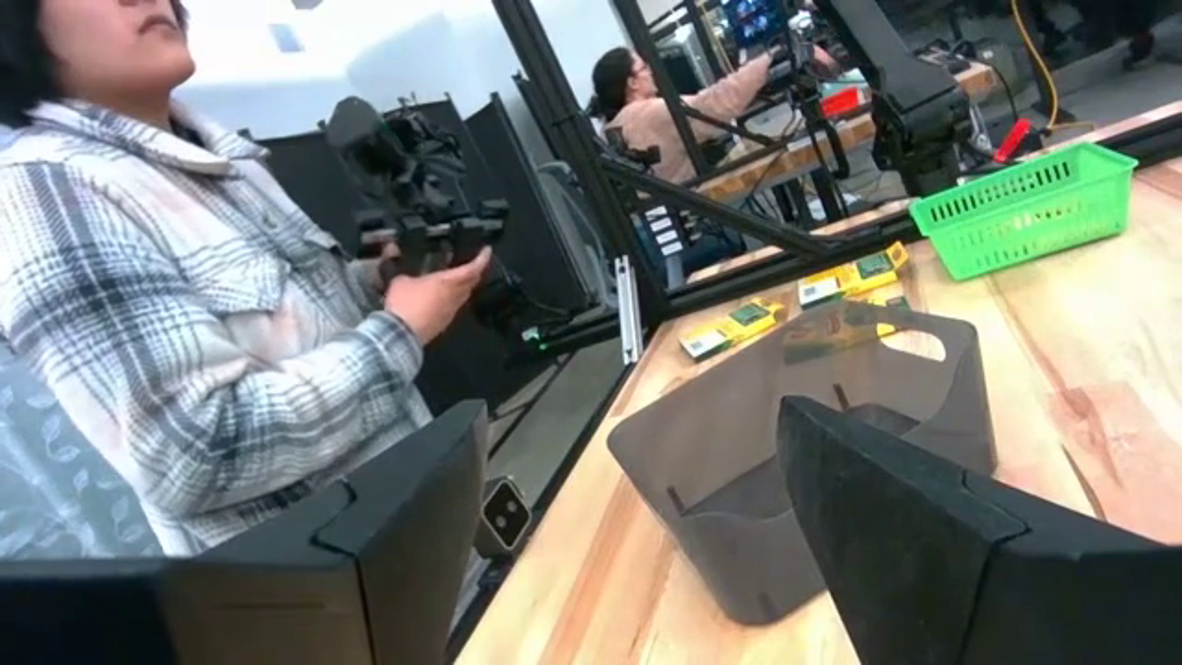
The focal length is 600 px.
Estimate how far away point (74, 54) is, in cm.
60.1
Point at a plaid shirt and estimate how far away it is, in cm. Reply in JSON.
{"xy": [198, 326], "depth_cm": 53.1}
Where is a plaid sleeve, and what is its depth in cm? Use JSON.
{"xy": [215, 425], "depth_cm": 50.0}
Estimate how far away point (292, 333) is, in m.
0.633
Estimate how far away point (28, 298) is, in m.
0.496
